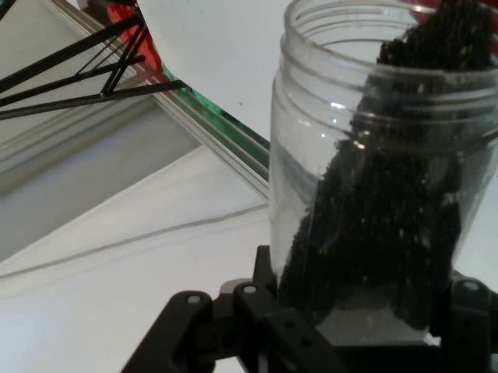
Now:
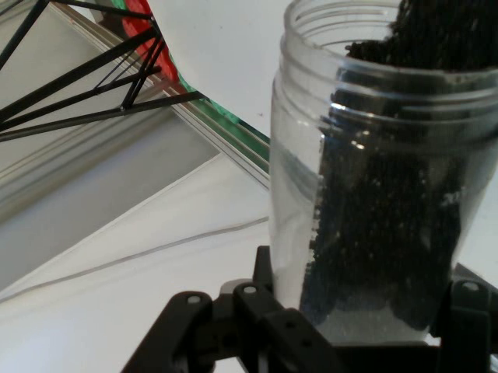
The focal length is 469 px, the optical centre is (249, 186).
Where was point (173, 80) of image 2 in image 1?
[157, 70]
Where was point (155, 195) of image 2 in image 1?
[134, 185]
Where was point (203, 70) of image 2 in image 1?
[186, 59]
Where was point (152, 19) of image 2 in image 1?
[135, 5]
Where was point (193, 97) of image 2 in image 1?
[175, 86]
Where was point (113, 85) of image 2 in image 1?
[94, 73]
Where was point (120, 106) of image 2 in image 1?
[100, 93]
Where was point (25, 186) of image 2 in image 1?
[1, 172]
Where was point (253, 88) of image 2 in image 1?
[236, 78]
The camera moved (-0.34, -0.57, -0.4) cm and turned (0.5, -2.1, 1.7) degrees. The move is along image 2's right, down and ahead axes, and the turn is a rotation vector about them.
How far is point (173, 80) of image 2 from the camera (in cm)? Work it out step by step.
Match in image 1: (157, 70)
Lens distortion: small
Corrected for the turn = (157, 70) rotated by (-0.5, 2.1, -1.7) degrees = (172, 78)
Shift in y = 78 - 80 = -2 px, too small to triangulate
Estimated depth ~ 112.6 cm
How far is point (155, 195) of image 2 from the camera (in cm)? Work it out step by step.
Match in image 1: (134, 185)
Lens distortion: small
Corrected for the turn = (134, 185) rotated by (-0.5, 2.1, -1.7) degrees = (152, 192)
Shift in x = 152 - 155 = -3 px, too small to triangulate
Estimated depth ~ 96.4 cm
